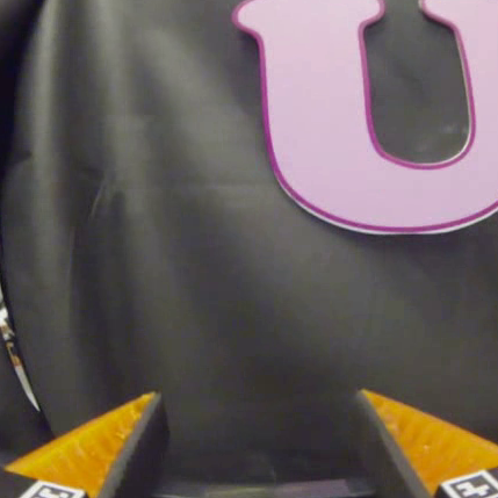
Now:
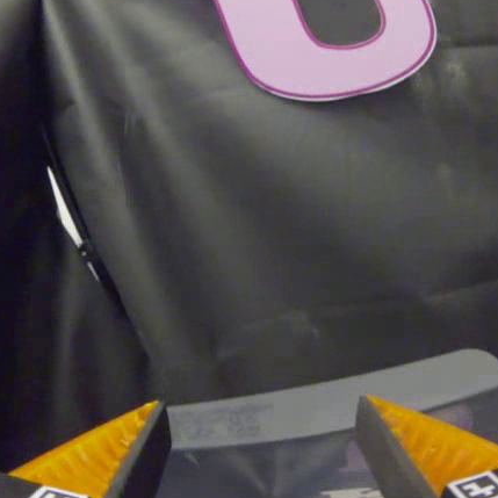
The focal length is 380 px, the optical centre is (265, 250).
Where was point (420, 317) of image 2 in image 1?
hidden
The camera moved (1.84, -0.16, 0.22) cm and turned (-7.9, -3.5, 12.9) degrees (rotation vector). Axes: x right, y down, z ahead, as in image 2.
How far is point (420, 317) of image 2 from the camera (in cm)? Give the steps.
Match in image 1: hidden, so can't triangulate
Estimated depth ≈ 34.8 cm
